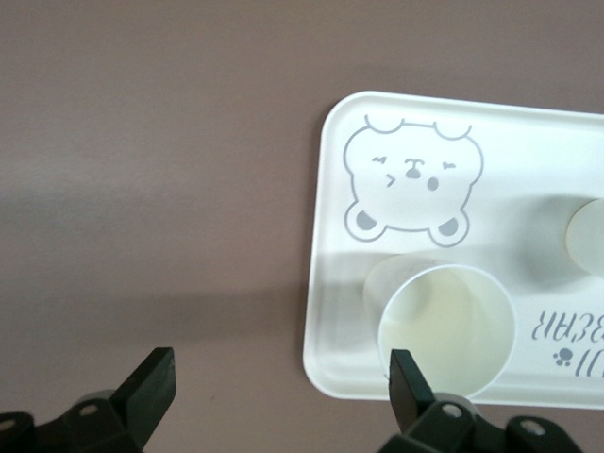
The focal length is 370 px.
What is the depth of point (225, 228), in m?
0.265
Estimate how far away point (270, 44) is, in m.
0.252
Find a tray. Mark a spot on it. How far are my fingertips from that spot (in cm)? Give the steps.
Where the fingertips would meet: at (282, 368), depth ≈ 16.4 cm
Tray: at (529, 169), depth ≈ 26.8 cm
Forward = object depth − fingertip depth = 26.8 − 16.4 = 10.4 cm
Right of the fingertips ≈ 17.7 cm
Down from the fingertips ≈ -10.8 cm
Straight-line distance = √(forward² + right² + down²) = √(10.4² + 17.7² + (-10.8)²) = 23.2 cm
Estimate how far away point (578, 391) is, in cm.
29.2
